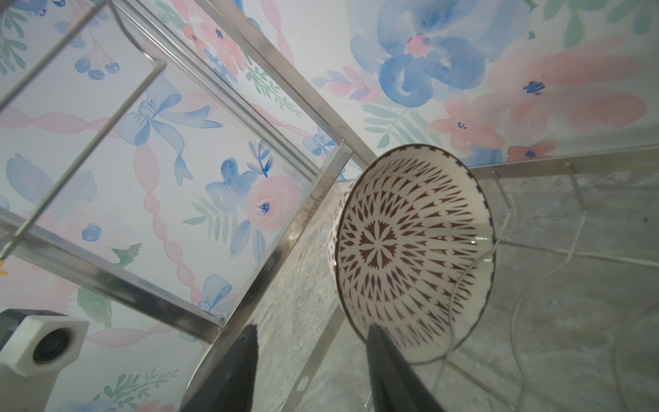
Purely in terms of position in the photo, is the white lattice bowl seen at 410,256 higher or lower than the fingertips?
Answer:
higher
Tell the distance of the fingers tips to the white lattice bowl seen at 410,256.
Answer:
94 millimetres
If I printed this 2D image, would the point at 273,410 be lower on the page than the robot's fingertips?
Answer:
yes
